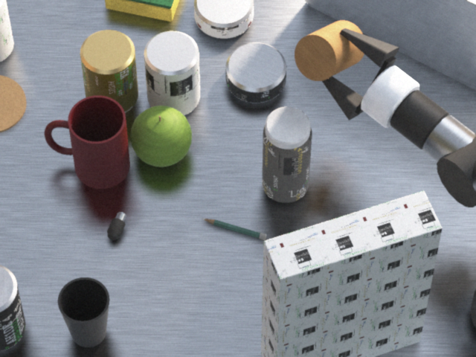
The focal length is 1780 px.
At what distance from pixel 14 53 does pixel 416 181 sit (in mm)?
600

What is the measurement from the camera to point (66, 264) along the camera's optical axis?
7.715ft

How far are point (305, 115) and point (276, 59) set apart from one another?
208 millimetres

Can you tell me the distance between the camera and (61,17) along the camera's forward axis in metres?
2.564

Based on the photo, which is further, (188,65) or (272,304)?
(188,65)

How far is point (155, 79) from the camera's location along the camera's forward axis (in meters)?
2.400

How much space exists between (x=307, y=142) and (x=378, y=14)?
0.279m

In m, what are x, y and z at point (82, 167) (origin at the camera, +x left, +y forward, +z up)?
(0.209, 2.381, 0.014)

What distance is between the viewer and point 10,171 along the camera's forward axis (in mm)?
2427

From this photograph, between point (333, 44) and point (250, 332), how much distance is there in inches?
15.23

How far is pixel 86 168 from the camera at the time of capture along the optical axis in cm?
237.5

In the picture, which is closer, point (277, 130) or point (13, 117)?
point (277, 130)

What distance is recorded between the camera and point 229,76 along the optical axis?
8.103 feet

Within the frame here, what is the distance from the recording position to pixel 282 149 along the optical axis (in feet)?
7.505

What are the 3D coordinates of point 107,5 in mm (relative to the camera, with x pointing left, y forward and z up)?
(188, 2563, 250)

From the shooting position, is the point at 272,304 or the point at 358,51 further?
the point at 358,51

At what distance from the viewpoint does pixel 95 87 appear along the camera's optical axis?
7.927 ft
